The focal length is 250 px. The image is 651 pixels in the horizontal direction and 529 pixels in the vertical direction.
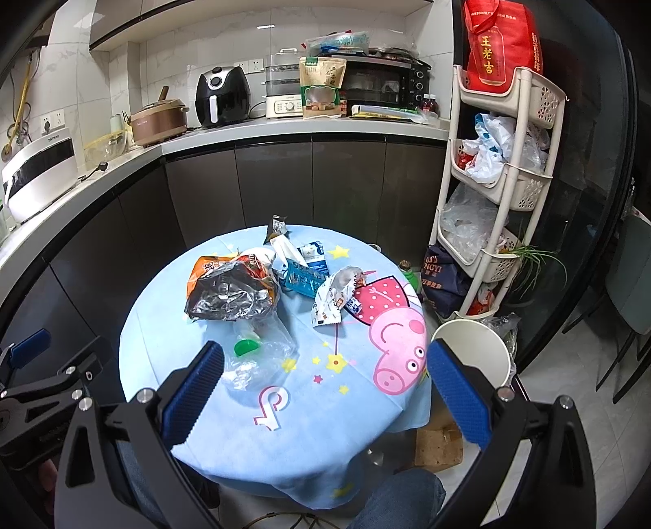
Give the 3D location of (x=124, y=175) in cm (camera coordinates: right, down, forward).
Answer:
(-63.5, -29.8, 54.9)

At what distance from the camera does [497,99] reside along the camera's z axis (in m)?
0.452

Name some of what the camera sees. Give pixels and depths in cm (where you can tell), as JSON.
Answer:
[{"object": "white bin", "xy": [472, 350], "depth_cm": 52.3}, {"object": "foil bag", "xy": [228, 297], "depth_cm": 28.3}, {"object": "clear plastic bottle", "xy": [261, 350]}]

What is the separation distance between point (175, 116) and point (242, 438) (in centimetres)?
121.2

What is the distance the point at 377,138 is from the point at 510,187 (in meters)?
0.570

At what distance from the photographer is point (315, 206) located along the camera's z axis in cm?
104.7

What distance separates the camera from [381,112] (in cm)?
92.7

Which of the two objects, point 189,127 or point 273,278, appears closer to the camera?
point 273,278

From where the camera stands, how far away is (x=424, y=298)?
3.989 feet

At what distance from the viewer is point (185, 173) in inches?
33.94

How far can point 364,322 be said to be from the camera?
0.393 meters

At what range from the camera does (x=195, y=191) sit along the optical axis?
0.919 m

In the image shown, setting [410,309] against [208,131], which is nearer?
[410,309]

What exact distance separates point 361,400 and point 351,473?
0.106m

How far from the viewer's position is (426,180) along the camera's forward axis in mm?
1035

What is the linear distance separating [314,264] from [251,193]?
0.667 metres

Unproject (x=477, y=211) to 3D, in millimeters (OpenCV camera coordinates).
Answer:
(549, -213, 770)

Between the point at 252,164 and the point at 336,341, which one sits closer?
the point at 336,341
